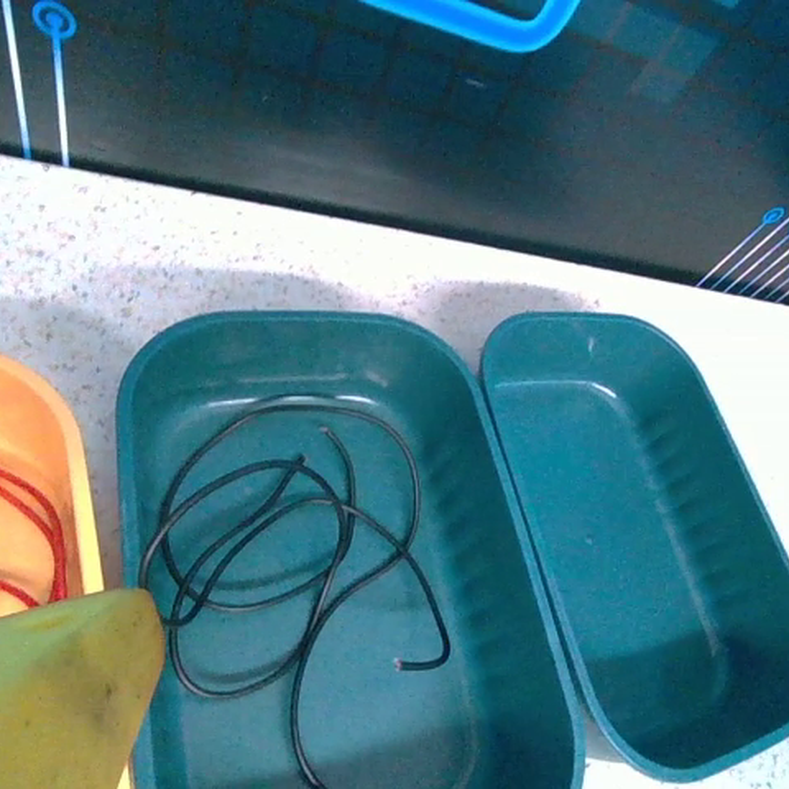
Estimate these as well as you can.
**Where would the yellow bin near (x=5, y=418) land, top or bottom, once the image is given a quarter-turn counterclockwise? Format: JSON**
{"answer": "bottom"}

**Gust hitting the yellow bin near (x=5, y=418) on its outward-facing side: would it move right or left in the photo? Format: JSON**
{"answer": "right"}

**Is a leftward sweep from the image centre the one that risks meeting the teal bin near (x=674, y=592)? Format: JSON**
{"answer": "no"}

